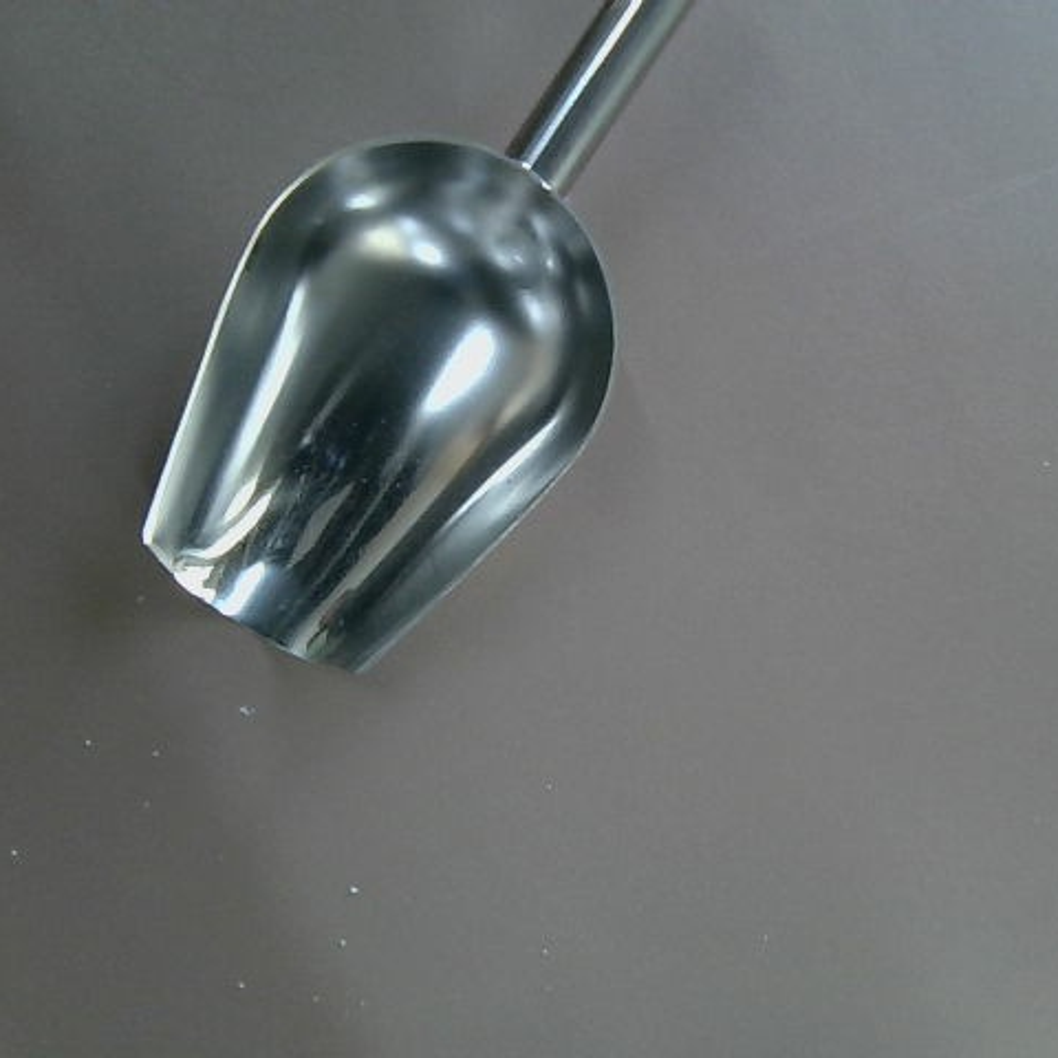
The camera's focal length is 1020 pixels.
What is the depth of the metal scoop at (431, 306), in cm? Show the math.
Actual span ~ 9.5 cm
Edges: (249, 242), (611, 370)
Span in the image = sqrt((611 - 249)**2 + (370 - 242)**2) = 384 px
Distance from the camera = focal length * actual span / span in the image = 1020 * 9.5 / 384 = 25.2 cm
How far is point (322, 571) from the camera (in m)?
0.278
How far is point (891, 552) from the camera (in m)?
0.320
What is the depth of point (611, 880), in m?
0.314
